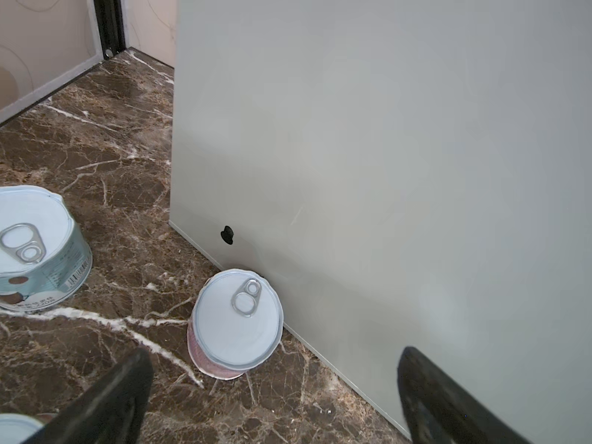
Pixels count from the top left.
Camera distance of pixel (411, 119)? Round it. Reply in plain English.
=> Approximately 4 inches.
distance from pixel (448, 235) to pixel (332, 276)? Round it. Reply in plain English.
=> It comes to 3 inches.
depth check: pixel (21, 154) vs pixel (448, 235), which is farther
Reply in plain English.
=> Pixel (21, 154) lies farther out.
In this picture, how far from the camera is pixel (71, 238)? Round it. Reply in plain English.
=> Pixel (71, 238) sits about 7 inches away.
Need the closer of pixel (52, 255) and pixel (300, 314) to the camera. Reply in plain English.
=> Looks like pixel (52, 255).
How far away does pixel (332, 276) sit from the point where this was shot? Round it. Reply in plain English.
=> Roughly 7 inches from the viewpoint.
I'm wondering how far pixel (71, 238) is from pixel (300, 314). Round it. Reply in plain English.
=> It comes to 8 inches.
Say how far pixel (411, 119) is from pixel (52, 255). Round it. Reply in plain English.
=> The distance is about 9 inches.
